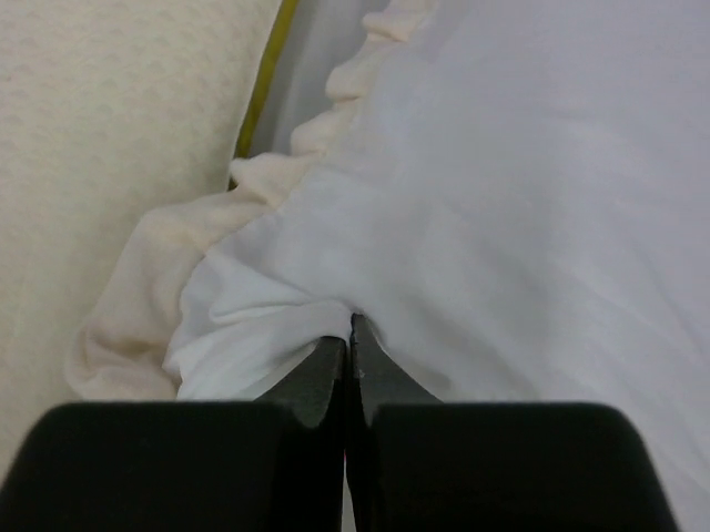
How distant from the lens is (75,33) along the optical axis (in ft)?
0.885

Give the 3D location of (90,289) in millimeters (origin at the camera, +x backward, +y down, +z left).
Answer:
(-255, 14, 156)

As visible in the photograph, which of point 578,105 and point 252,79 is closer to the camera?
point 578,105

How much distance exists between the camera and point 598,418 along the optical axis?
3.4 cm

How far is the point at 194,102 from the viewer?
283 mm

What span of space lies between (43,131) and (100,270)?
98mm

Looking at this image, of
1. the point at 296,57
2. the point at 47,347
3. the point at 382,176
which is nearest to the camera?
the point at 382,176

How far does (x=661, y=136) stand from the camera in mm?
209

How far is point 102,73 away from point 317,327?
247 mm

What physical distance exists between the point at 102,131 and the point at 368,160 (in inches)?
7.34

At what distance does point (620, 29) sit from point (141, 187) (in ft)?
0.933

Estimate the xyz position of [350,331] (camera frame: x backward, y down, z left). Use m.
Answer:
(-0.129, 0.019, 0.001)

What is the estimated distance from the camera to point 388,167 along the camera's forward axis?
0.197 metres

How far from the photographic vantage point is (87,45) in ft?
0.889

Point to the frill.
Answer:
(133, 321)

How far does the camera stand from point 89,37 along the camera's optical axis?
0.888 ft

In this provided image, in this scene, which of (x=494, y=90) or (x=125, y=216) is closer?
(x=494, y=90)

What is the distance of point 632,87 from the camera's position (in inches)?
8.40
